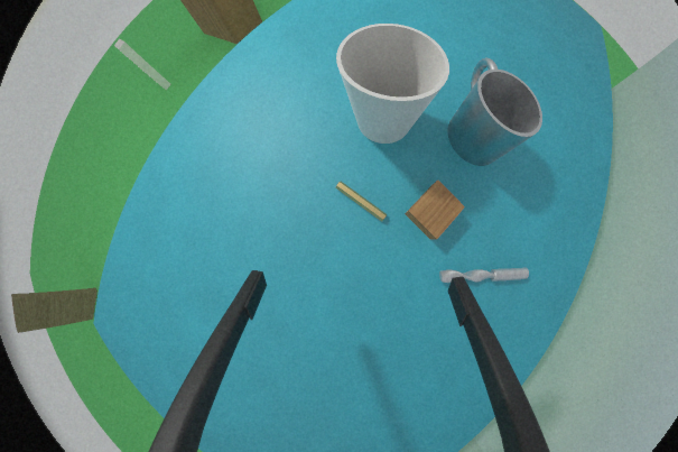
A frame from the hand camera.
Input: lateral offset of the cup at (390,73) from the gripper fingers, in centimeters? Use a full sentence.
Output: Measured left/right from the fingertips, the cup at (390,73) sits 2.8 cm to the right.
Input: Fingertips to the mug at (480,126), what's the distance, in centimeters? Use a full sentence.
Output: From the end effector fingertips to the mug at (480,126) it is 15.5 cm.
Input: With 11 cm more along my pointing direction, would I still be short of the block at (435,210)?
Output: no
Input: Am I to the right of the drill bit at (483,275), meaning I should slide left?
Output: no
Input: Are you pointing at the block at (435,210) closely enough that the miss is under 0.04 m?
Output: no
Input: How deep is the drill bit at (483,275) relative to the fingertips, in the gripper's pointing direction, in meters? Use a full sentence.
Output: Depth-wise, along the approach, the drill bit at (483,275) lies in front of the fingers by 0.062 m.
